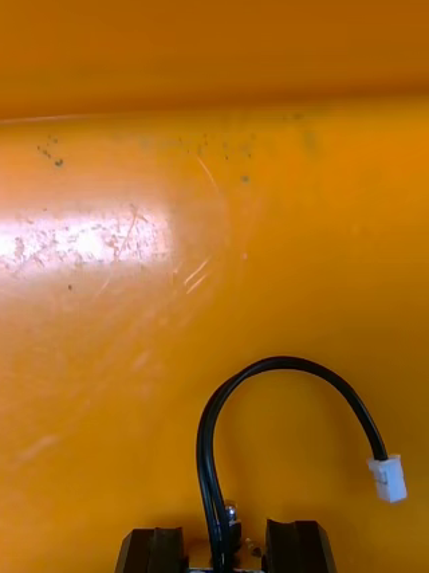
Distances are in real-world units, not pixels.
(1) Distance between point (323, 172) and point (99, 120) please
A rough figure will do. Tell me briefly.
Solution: Estimated: 5 cm.
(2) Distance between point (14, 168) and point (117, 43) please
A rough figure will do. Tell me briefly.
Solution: Estimated: 4 cm.
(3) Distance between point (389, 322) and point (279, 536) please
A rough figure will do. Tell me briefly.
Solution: Estimated: 5 cm.
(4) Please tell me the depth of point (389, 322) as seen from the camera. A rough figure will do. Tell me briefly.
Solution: About 11 cm from the camera.
